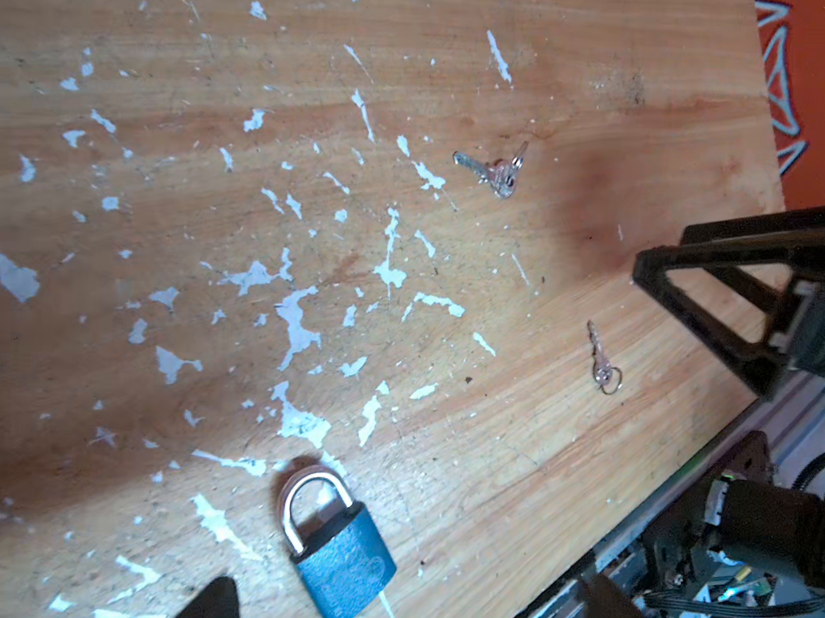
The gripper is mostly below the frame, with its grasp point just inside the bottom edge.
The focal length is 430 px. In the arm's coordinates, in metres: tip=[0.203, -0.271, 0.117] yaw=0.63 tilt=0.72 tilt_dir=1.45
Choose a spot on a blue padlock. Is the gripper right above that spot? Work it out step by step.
Blue padlock: at (344, 562)
Going straight down, the gripper lands at: (281, 494)
Gap right in the picture ≈ 0.025 m
Gap up in the picture ≈ -0.029 m
Picture right, in the arm's axes = (cos(yaw), sin(yaw)) = (cos(0.63), sin(0.63)) = (0.808, 0.589)
Picture up, in the arm's axes = (-sin(yaw), cos(yaw)) = (-0.589, 0.808)
Move = gap right × picture right + gap up × picture up = 0.025 × (0.808, 0.589) + (-0.029) × (-0.589, 0.808) = (0.037, -0.009) m
New position = tip + move = (0.203, -0.271) + (0.037, -0.009) = (0.240, -0.280) m
Length of the move = √(0.037² + (-0.009)²) = 0.038 m
Lined up (within 0.02 m)? 0.038 ≥ 0.02, so no
